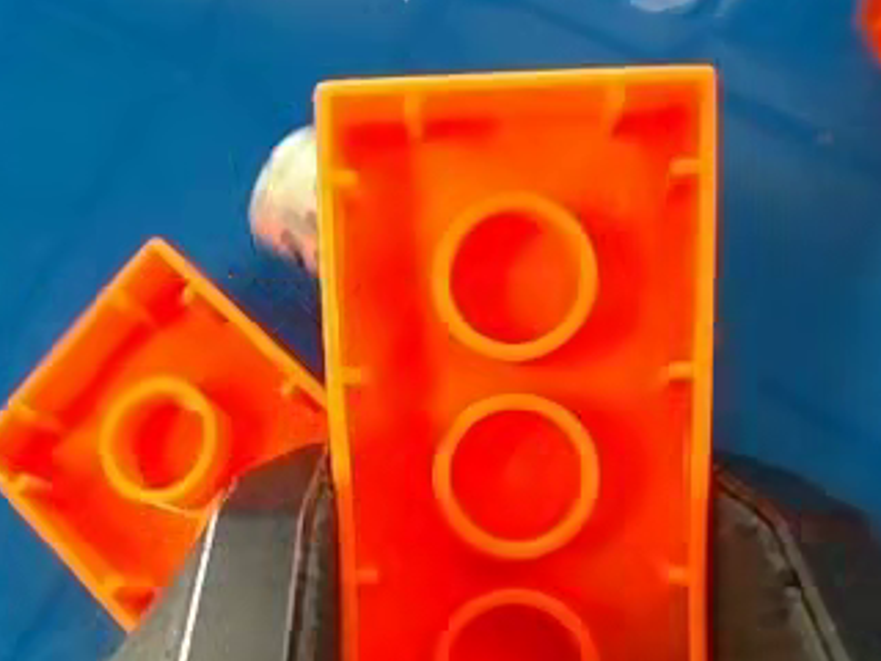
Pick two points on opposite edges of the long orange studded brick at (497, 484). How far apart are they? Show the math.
Actual span ≈ 3.0 cm
Edges: (337, 489), (709, 478)
Span in the image = √((709 − 337)² + (489 − 478)²) = 372 px
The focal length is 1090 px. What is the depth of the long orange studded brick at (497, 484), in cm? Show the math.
Distance from the camera = focal length × actual span ÷ span in the image = 1090 × 3.0 ÷ 372 = 8.8 cm
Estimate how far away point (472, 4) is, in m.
0.12
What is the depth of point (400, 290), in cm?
9.3
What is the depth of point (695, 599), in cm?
8.7
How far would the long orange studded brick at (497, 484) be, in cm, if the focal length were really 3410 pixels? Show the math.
Distance from the camera = focal length × actual span ÷ span in the image = 3410 × 3.0 ÷ 372 = 27.5 cm
